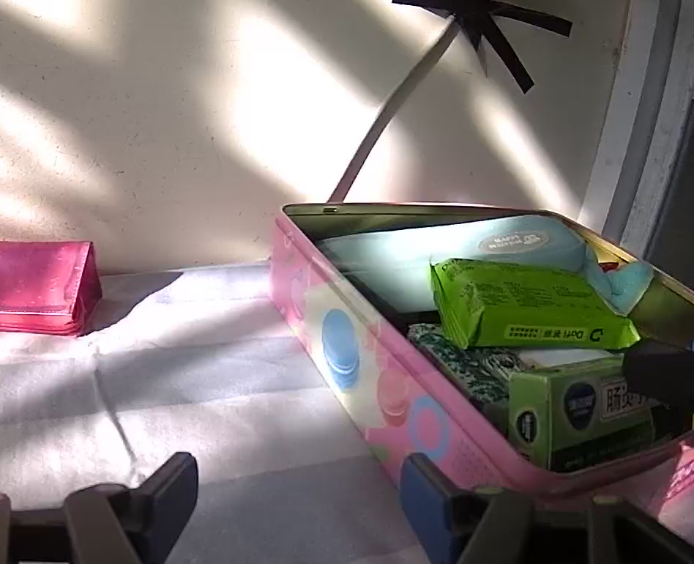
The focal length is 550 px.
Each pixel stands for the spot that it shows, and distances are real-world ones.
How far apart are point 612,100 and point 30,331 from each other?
2.176 ft

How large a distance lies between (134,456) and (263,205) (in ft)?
0.89

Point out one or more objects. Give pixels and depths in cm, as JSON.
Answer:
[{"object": "pink pouch", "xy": [27, 286], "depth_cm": 32.3}, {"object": "pink tin", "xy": [370, 379], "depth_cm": 27.4}]

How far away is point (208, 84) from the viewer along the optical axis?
394mm

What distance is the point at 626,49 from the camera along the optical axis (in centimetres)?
56.6

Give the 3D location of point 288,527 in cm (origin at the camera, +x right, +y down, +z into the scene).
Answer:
(-2.4, 10.7, 22.1)

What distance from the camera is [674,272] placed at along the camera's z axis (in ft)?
1.98

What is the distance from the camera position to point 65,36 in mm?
325

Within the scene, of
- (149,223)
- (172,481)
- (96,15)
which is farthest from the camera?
(149,223)

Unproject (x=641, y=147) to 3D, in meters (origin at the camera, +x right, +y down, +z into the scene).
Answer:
(0.371, -0.175, 0.602)

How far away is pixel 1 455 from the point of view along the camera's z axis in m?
0.22

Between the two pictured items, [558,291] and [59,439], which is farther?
[558,291]

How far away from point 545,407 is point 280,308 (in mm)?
231

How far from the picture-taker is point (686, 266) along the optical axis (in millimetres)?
589

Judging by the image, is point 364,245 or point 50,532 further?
point 364,245

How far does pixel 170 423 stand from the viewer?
26.8cm

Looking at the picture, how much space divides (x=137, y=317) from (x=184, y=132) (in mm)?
150

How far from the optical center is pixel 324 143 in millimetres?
464
